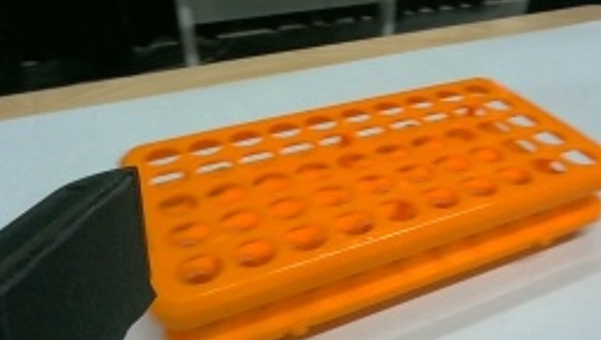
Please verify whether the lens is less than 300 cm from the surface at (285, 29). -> Yes.
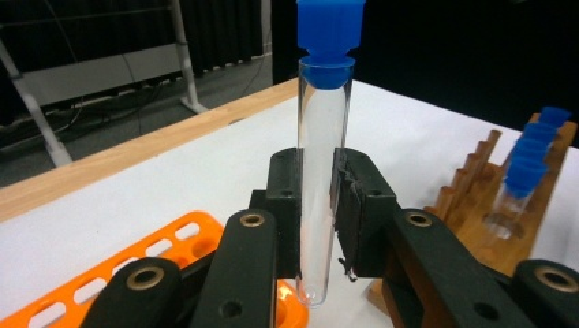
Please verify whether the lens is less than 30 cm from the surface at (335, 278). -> Yes.
